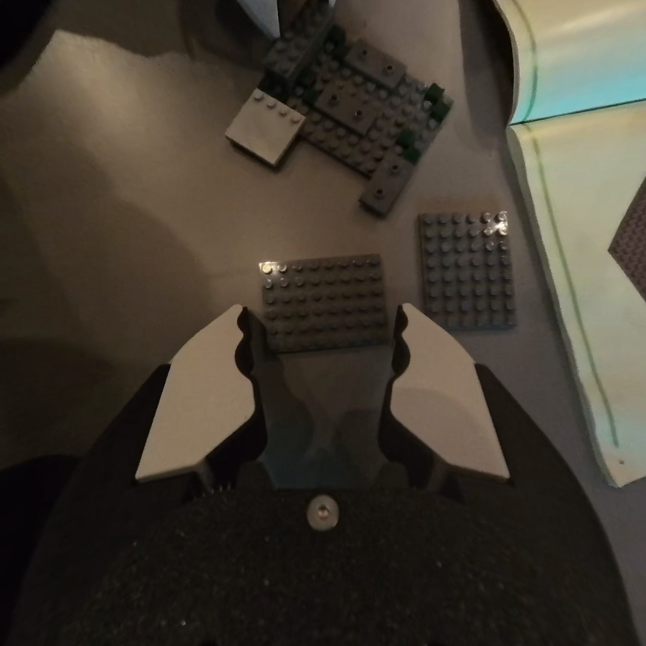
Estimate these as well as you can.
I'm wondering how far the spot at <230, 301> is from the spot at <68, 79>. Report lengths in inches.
6.2 in
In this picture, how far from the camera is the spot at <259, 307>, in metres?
0.146 m
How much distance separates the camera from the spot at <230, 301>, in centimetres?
14.6 cm
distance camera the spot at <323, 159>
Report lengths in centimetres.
15.3 cm
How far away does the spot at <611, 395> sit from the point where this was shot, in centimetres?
14.1 cm
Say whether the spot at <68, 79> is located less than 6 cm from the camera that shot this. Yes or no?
no
